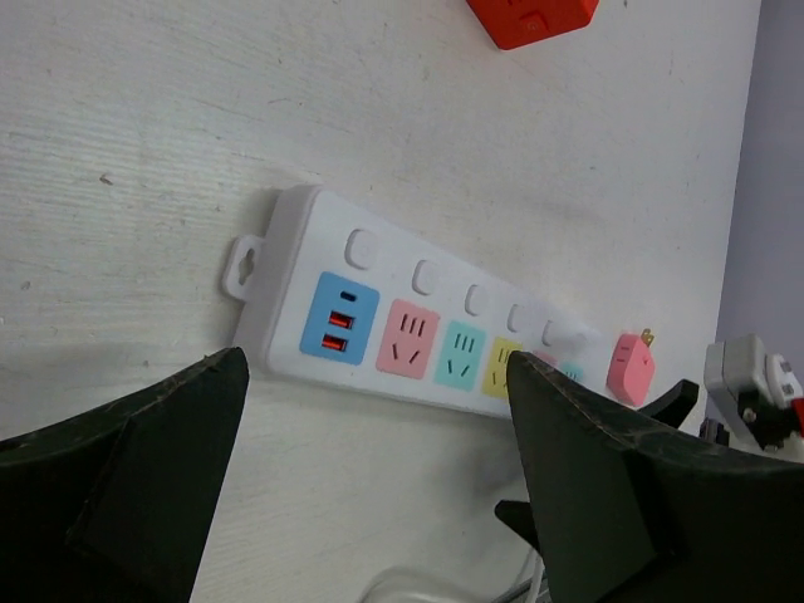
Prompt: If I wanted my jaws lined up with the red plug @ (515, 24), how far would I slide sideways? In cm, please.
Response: right by 7.4

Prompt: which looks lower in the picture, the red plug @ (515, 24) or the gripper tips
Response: the gripper tips

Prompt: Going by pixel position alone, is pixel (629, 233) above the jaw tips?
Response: yes

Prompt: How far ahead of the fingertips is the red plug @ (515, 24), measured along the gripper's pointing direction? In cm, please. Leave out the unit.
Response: 21.9

